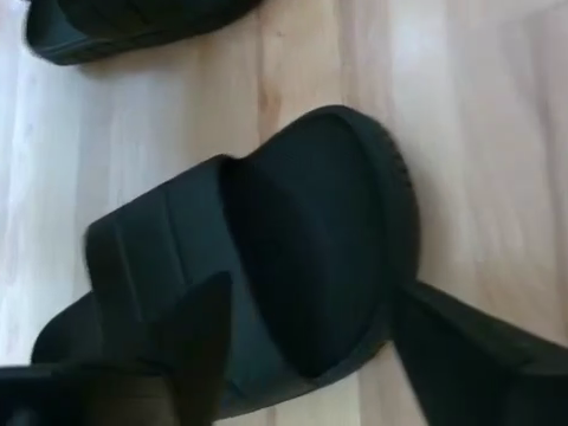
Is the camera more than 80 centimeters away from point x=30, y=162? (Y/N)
N.

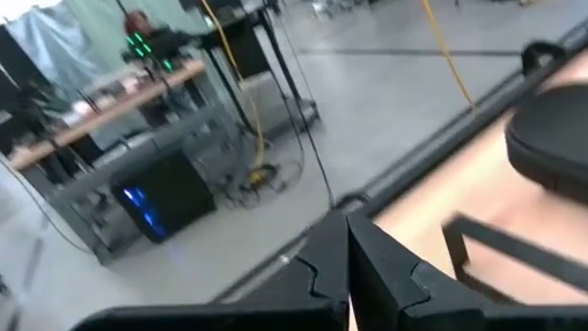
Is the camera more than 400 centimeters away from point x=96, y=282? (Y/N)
N.

